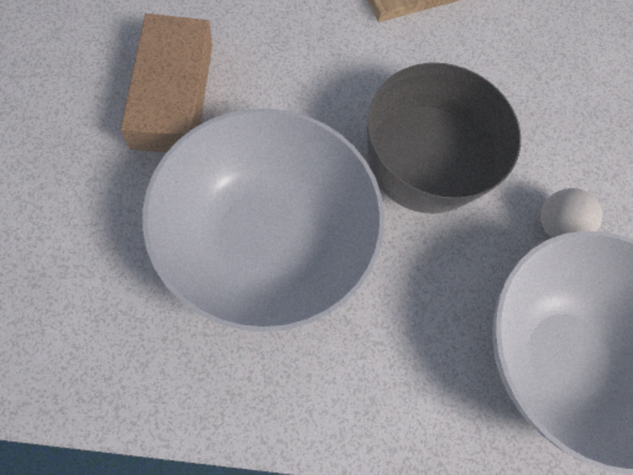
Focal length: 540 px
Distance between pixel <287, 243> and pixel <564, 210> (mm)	191
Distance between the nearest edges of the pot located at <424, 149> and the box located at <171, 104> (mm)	121
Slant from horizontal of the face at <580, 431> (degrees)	46
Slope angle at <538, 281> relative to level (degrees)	50
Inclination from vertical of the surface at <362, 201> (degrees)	31
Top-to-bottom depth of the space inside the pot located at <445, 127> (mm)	42
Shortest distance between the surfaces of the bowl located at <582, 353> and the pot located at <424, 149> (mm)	47
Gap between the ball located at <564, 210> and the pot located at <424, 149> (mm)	39
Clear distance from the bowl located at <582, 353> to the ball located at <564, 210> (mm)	14
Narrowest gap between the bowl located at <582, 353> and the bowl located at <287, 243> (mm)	77
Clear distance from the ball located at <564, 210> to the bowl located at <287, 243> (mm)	123
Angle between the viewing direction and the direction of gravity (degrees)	21
